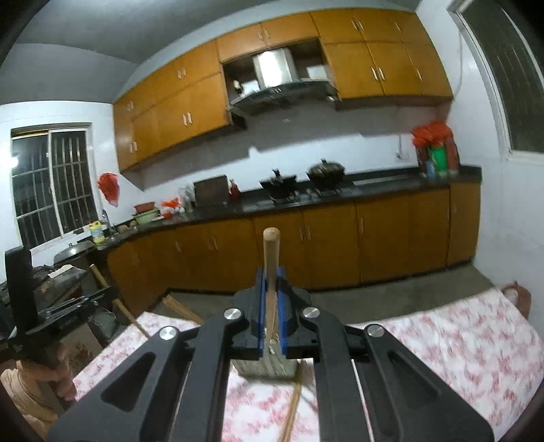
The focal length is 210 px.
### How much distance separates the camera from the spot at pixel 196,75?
Approximately 59.7 inches.

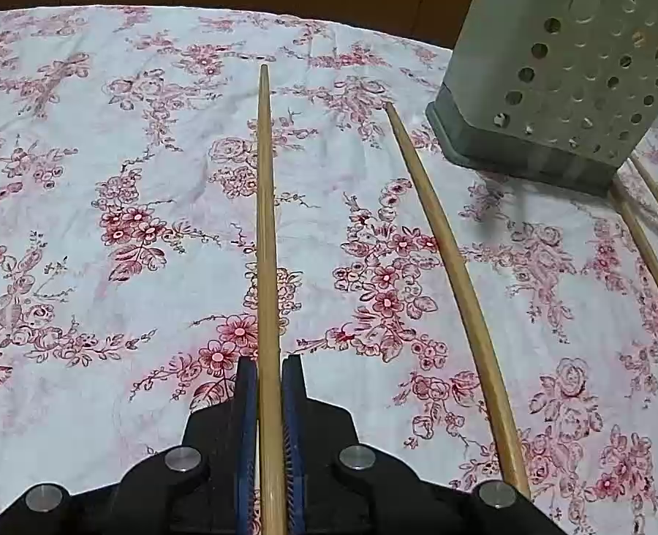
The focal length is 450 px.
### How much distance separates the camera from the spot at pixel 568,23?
Approximately 6.4 inches.

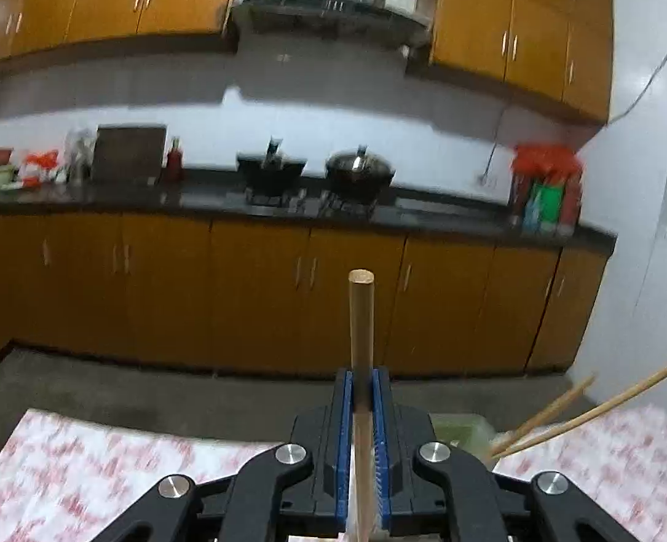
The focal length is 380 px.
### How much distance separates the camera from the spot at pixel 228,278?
Approximately 56.8 inches.

